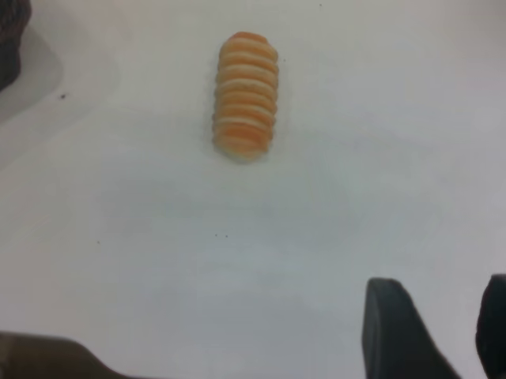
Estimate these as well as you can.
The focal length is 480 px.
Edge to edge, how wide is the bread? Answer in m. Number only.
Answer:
0.061
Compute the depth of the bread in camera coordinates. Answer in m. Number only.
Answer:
0.463
